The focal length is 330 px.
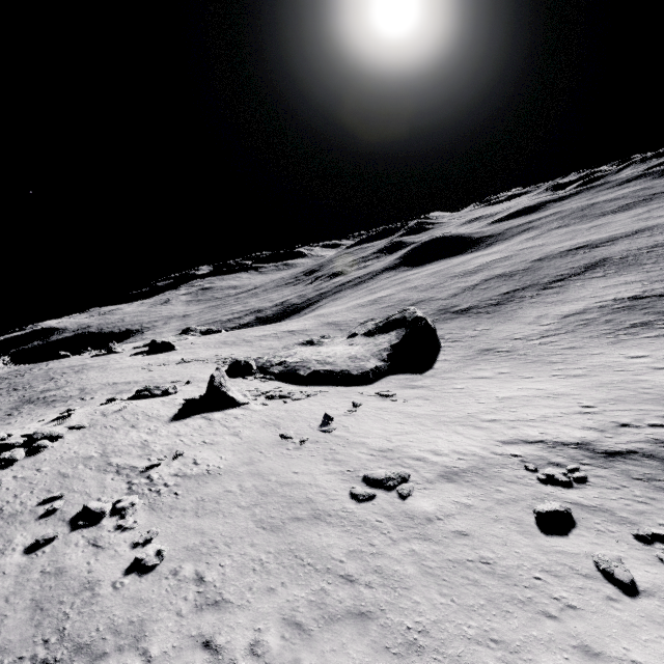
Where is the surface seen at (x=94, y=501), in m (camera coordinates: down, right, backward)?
(7.08, -9.89, -13.85)

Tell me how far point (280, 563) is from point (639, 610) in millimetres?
9785

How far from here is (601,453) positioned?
15.7 meters

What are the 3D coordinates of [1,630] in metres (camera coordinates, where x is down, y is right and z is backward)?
(8.17, -9.05, -9.09)

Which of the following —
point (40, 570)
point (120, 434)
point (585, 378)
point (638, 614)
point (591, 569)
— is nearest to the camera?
point (638, 614)

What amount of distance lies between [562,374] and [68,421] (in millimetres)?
37002

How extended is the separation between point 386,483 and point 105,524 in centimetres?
1128

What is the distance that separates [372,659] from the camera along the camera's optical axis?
779 cm

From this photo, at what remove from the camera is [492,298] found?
60.2m

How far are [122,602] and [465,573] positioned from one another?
1008 centimetres

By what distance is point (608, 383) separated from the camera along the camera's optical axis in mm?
22969

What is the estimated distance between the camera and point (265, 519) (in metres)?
12.8

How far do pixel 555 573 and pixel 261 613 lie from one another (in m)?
8.51

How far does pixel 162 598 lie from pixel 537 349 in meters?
37.1

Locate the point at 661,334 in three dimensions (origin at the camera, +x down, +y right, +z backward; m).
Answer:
(0.23, 29.52, -29.75)

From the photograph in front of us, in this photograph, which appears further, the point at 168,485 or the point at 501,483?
the point at 168,485

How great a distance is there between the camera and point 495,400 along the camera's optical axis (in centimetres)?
2361

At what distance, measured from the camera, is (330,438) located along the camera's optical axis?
1939 cm

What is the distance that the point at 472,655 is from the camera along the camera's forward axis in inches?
304

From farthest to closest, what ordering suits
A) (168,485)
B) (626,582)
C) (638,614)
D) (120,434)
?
(120,434), (168,485), (626,582), (638,614)

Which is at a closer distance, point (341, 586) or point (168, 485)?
point (341, 586)

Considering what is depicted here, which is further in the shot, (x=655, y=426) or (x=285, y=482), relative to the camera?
(x=655, y=426)

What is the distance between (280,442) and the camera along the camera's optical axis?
62.6 ft
